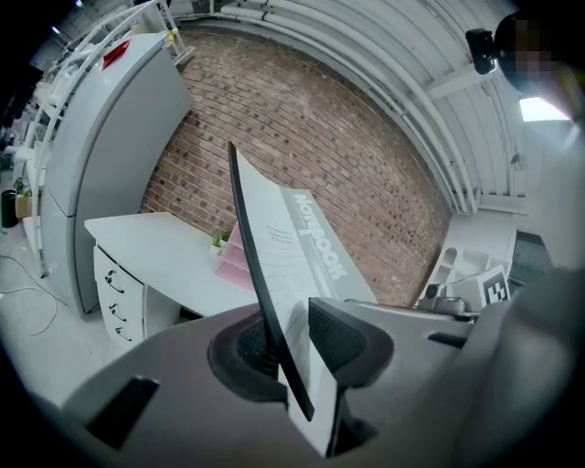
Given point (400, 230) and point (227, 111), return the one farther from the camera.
point (400, 230)
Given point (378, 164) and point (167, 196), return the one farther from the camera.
point (378, 164)
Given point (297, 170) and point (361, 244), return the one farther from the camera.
point (361, 244)
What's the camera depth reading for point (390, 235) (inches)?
~46.8 inches
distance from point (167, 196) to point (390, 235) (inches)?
~73.7 inches
